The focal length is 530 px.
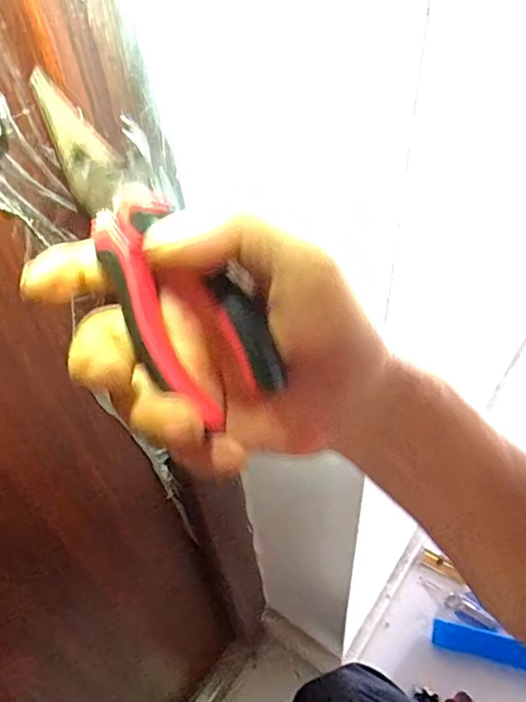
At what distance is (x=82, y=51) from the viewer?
231 mm

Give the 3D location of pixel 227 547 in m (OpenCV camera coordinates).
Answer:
(-0.057, 0.313, 0.840)

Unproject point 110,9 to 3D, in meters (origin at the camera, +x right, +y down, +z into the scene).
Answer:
(-0.068, -0.153, 0.236)

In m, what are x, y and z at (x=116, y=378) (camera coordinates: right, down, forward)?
(-0.053, 0.010, 0.191)

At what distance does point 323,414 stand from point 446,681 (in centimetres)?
82.8

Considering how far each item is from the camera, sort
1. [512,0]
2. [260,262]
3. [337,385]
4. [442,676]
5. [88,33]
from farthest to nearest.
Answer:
[442,676], [512,0], [88,33], [337,385], [260,262]

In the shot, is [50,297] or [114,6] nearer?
[50,297]

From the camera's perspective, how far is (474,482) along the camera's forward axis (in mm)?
237

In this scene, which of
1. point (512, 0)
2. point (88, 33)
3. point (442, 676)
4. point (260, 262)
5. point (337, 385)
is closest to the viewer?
point (260, 262)

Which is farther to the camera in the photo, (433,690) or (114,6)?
(433,690)

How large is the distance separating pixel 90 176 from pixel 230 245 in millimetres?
73

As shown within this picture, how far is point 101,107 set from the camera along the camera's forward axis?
25.1 centimetres

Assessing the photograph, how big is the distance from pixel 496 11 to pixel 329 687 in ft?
2.184

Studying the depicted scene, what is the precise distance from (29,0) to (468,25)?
220 mm

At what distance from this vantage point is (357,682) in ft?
2.001

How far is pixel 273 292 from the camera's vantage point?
0.596ft

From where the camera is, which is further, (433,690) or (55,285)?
(433,690)

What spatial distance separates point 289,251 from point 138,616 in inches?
24.98

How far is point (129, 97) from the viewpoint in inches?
10.45

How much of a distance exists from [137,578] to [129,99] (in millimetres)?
573

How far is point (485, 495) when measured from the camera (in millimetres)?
239

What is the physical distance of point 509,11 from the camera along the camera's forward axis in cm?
25.9

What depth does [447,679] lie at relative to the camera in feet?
2.703
